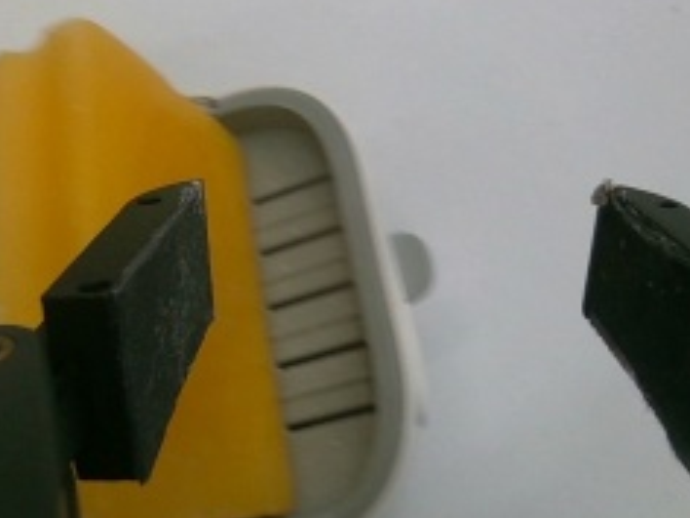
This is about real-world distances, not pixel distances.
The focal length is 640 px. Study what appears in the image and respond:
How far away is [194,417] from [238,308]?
0.039 meters

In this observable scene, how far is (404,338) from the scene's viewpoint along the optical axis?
0.557ft

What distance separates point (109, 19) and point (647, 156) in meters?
0.224

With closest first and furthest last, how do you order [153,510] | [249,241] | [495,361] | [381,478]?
[153,510] → [381,478] → [249,241] → [495,361]

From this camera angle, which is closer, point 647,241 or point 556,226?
point 647,241

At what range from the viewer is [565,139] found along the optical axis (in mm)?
255

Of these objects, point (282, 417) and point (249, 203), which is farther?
point (249, 203)

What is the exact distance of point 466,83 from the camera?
25.9 cm

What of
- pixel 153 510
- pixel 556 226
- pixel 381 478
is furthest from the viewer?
pixel 556 226

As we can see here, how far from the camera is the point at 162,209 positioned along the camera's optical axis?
9.5cm

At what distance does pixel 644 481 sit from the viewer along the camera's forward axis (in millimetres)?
206

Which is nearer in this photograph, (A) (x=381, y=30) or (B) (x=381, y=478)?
(B) (x=381, y=478)

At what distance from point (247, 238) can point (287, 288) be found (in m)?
0.018

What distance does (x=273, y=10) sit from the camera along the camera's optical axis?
26.2cm

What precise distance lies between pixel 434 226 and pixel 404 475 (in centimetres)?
8.7

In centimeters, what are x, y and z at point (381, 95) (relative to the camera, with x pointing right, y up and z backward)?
(1.5, 6.5, -25.2)

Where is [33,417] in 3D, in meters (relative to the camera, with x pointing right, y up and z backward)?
(-0.031, -0.016, -0.064)

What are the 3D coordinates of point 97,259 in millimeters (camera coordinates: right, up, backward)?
(-31, 0, -82)

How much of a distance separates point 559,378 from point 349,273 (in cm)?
8.9

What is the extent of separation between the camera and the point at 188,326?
0.323 feet

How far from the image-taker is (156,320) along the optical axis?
86mm

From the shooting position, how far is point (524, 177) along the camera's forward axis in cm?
24.5
